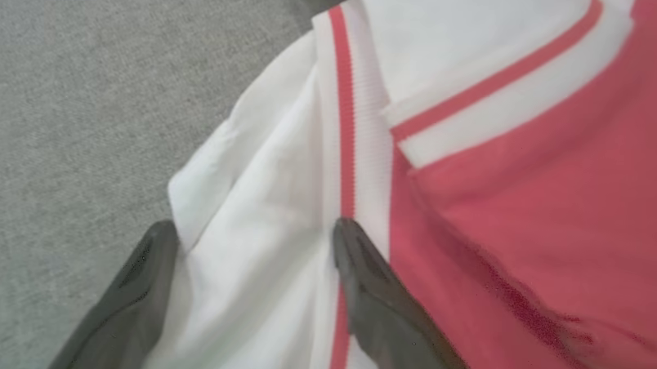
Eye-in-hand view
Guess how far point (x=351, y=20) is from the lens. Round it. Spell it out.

Twelve centimetres

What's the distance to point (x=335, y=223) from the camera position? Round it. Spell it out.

Ten centimetres

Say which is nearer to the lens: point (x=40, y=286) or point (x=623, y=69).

Point (x=40, y=286)

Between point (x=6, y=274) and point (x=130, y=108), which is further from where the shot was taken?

Point (x=130, y=108)

